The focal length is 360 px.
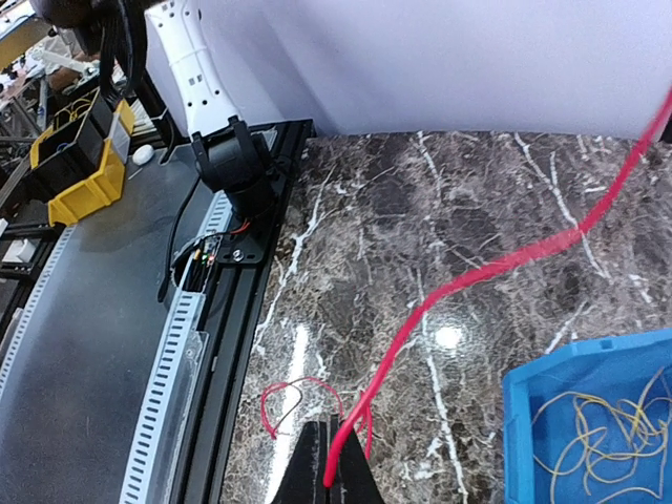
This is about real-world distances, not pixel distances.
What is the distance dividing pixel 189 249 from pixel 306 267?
178 millimetres

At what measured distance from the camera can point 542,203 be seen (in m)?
0.421

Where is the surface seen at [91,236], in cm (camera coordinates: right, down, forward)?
(-43.4, -3.0, 57.0)

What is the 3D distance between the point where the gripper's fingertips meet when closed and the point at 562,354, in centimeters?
21.3

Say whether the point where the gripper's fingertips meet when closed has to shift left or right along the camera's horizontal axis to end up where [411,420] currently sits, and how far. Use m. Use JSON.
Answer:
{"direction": "right", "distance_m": 0.080}

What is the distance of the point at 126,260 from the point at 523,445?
1.862 ft

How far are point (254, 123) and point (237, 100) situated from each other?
57 millimetres

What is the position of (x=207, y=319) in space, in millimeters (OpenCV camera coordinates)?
(-146, 82, 422)

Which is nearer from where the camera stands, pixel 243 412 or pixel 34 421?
pixel 243 412

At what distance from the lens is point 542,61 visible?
44.3cm

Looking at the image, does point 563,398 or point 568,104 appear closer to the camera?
point 563,398

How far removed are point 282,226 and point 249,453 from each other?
0.953 feet

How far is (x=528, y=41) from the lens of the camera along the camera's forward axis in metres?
0.423

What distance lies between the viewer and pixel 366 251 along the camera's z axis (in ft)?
1.426

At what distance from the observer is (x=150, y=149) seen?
0.661 meters

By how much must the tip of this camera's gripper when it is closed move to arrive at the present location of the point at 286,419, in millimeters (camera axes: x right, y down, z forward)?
(-41, 115, 241)

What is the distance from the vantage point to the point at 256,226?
0.482 metres

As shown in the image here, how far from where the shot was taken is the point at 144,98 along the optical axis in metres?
0.581

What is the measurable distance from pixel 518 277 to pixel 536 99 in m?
0.341

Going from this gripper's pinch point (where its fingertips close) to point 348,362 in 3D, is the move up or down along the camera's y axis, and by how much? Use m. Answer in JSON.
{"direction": "down", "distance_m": 0.061}

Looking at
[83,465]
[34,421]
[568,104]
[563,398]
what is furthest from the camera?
[568,104]

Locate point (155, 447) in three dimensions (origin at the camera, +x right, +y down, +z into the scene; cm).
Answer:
(-19.1, 21.8, 33.2)

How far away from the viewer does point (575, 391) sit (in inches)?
10.60

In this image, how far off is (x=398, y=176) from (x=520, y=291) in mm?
233

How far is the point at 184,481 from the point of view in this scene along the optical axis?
1.016 ft

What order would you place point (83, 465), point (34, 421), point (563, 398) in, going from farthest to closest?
1. point (34, 421)
2. point (83, 465)
3. point (563, 398)

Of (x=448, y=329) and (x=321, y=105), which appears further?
(x=321, y=105)
